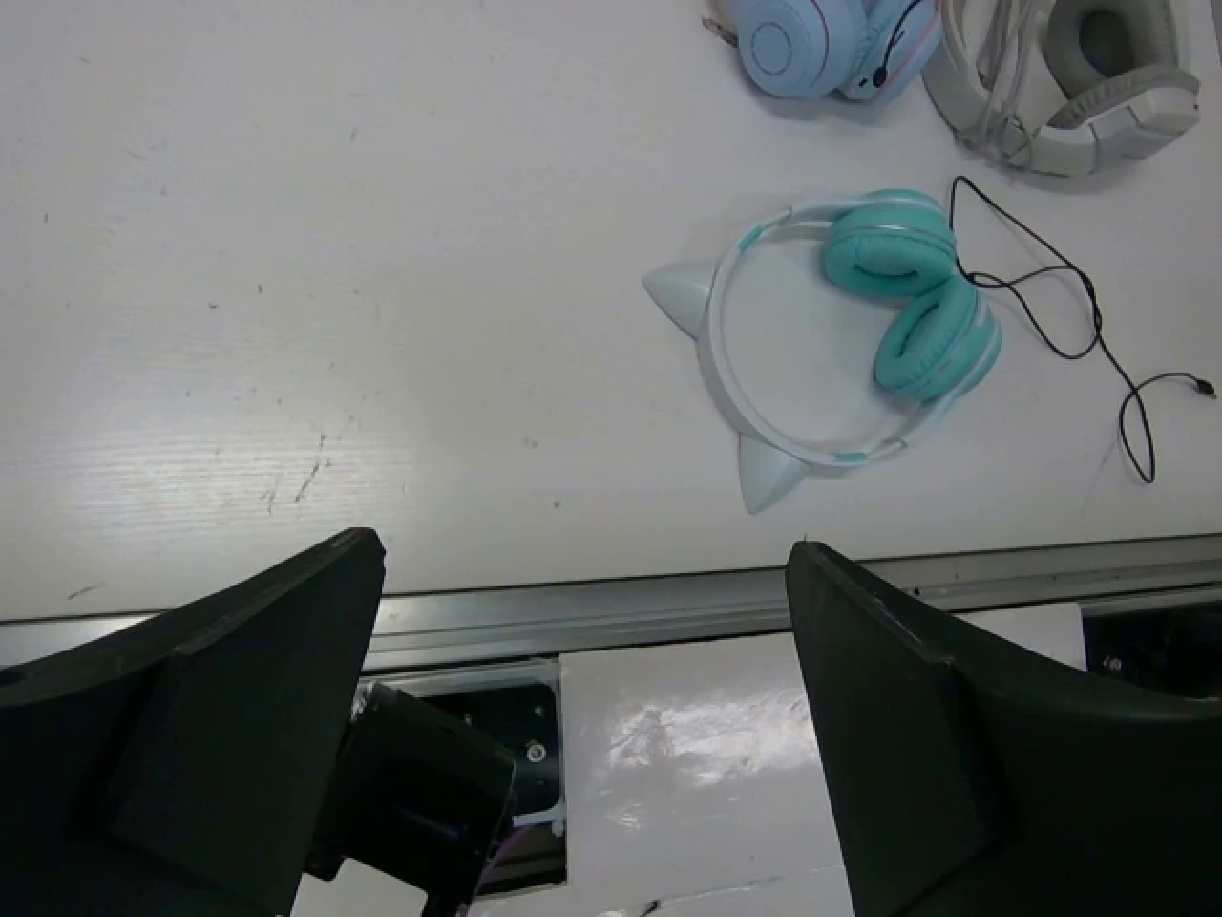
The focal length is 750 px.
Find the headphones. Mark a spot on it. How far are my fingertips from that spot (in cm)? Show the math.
Where the fingertips would meet: at (580, 549), depth ≈ 14.9 cm
Headphones: at (888, 249), depth ≈ 47.7 cm
Ahead = object depth - fingertip depth = 47.7 - 14.9 = 32.8 cm
Right of the fingertips ≈ 18.3 cm
Down from the fingertips ≈ -15.4 cm
Straight-line distance = √(ahead² + right² + down²) = √(32.8² + 18.3² + (-15.4)²) = 40.6 cm
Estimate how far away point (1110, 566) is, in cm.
58.6
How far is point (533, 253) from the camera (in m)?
0.469
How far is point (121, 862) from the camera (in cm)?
7.4
